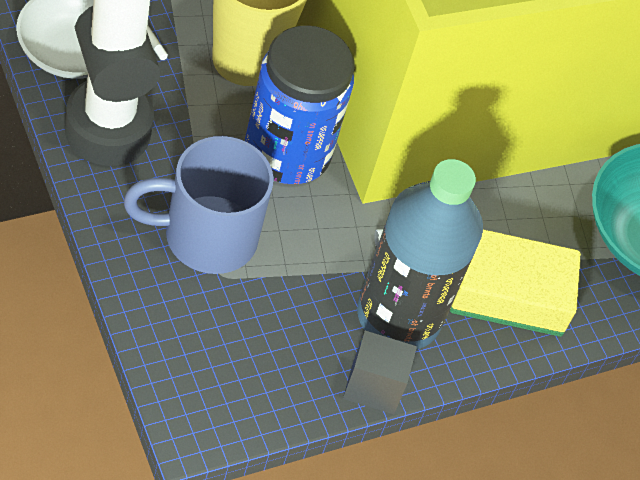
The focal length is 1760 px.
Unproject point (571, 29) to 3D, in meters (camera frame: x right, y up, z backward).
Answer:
(0.190, 0.159, -1.327)

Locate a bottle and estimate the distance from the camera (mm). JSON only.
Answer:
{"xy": [422, 257], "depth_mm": 1265}

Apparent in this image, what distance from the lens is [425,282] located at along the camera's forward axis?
1.290 m

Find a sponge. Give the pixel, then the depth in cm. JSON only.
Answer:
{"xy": [520, 284], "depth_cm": 137.9}

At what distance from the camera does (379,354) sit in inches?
51.57

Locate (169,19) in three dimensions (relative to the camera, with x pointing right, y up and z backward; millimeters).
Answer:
(-130, 190, -1517)

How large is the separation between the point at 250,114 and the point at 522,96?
21.9cm

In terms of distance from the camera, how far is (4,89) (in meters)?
2.181

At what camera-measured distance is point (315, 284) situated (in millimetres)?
1393

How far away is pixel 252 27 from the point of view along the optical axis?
1.413 m

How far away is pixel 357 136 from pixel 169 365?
248 millimetres

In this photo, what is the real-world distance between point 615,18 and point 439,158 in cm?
18.6

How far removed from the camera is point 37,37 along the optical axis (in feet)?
4.837

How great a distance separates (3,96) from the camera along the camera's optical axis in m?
2.192

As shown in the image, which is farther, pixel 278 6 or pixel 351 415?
pixel 278 6

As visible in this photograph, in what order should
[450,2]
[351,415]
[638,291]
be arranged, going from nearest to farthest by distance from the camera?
[351,415] → [638,291] → [450,2]

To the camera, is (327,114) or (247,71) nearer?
(327,114)

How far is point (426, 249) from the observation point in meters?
1.262

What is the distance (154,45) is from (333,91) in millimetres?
215
